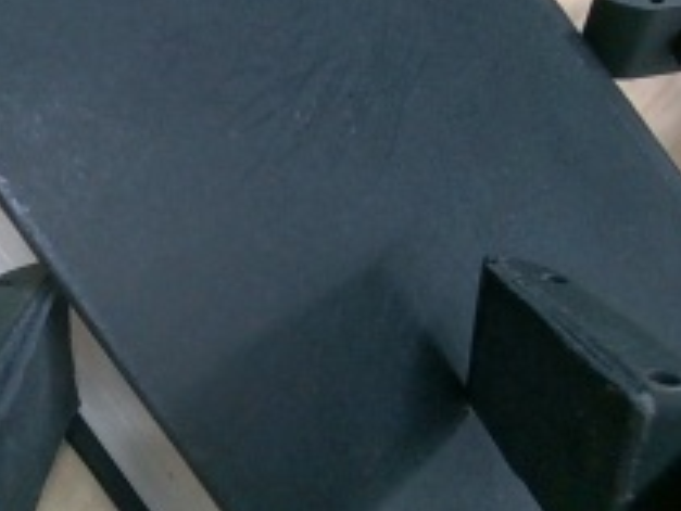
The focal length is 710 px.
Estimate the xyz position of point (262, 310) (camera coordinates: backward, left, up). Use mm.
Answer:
(-87, 10, -7)

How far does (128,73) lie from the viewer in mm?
87

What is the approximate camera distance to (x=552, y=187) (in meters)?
0.14

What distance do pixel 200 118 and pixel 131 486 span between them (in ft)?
0.20

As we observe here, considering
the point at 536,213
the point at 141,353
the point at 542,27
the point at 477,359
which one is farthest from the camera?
the point at 542,27

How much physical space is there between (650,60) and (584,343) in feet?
0.42

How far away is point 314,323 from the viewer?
90 millimetres

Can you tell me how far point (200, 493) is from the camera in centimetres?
9.7

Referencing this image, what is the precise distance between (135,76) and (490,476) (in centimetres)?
7.0

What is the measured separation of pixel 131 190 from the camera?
82mm

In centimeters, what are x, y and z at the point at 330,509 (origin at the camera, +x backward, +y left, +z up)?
(-8.2, 0.1, -2.9)

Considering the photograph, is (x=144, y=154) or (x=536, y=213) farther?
(x=536, y=213)

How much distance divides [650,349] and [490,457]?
0.099 feet

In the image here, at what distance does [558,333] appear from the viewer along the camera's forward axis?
0.08 metres

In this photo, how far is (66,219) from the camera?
0.08 meters

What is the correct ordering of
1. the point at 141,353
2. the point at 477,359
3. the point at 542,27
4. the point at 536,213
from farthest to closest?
the point at 542,27 > the point at 536,213 > the point at 477,359 > the point at 141,353

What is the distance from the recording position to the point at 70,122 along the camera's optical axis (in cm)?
8.0

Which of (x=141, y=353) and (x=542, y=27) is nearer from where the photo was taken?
(x=141, y=353)

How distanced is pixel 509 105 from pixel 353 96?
0.05 metres

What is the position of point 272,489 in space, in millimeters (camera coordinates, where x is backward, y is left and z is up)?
(-78, 8, -26)

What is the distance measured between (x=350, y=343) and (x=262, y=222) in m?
0.02

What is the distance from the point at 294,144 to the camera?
10.0 centimetres
